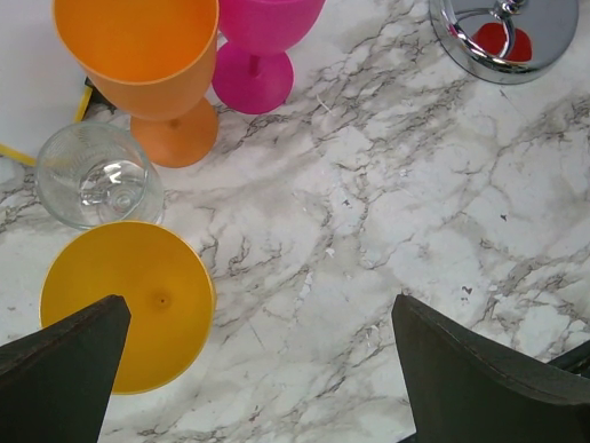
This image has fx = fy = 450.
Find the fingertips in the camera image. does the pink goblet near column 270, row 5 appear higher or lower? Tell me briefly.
The pink goblet near column 270, row 5 is higher in the camera image.

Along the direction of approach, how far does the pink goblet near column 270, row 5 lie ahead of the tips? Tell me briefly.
I'd say 17.5 centimetres.

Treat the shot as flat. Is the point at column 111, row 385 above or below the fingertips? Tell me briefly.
The point at column 111, row 385 appears below the fingertips in the shot.

